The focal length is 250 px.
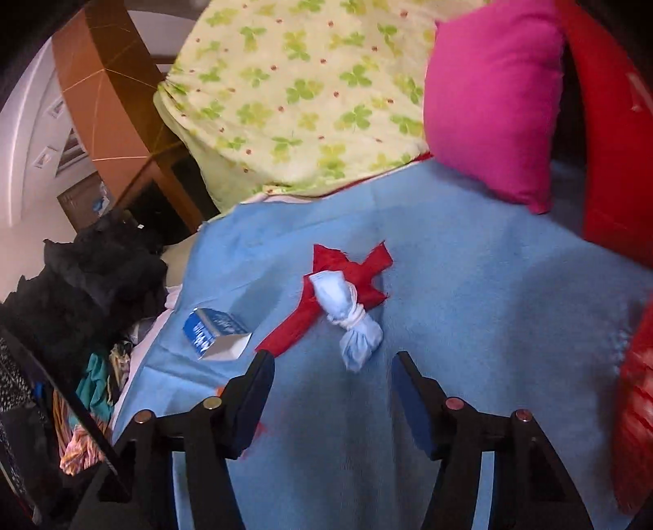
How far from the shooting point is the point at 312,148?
694mm

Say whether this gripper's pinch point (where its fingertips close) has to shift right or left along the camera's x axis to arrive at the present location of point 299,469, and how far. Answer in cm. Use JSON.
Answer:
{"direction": "left", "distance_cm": 2.5}

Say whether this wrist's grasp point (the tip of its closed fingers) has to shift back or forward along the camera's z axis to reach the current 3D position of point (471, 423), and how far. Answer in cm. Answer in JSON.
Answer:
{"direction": "back", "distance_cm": 7.0}

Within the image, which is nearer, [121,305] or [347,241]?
[347,241]

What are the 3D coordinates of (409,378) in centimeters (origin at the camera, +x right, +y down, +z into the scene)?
(3.1, 3.6, 9.0)

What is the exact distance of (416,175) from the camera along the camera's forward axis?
471mm

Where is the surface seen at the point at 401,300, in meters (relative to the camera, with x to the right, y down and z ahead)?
(0.066, 0.013, 0.229)

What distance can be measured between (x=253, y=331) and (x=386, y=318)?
7.27 inches

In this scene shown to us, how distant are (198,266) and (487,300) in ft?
2.055

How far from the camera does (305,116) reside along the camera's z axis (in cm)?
70.1

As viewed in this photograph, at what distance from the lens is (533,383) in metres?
0.120

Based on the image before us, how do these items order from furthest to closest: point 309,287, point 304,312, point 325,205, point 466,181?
point 325,205 > point 466,181 > point 309,287 > point 304,312

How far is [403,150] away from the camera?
0.615m

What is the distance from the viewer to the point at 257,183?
2.871 feet

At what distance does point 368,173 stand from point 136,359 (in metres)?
0.779

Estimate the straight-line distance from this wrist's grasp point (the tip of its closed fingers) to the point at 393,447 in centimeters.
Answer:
8.2

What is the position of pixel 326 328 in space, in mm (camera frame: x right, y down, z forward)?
(-4, 42, 251)

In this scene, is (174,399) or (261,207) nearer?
(174,399)

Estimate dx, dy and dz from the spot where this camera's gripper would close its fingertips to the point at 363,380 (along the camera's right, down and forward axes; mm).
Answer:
(25, 38, 59)

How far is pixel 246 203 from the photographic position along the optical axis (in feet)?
2.018

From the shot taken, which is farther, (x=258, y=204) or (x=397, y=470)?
(x=258, y=204)

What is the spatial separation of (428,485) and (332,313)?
5.65 inches

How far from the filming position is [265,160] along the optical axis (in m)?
0.714

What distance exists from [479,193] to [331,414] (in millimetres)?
350

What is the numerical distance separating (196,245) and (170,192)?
40.0 centimetres

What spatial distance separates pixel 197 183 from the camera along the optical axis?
90.7cm

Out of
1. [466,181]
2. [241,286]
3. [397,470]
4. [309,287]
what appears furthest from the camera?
[241,286]
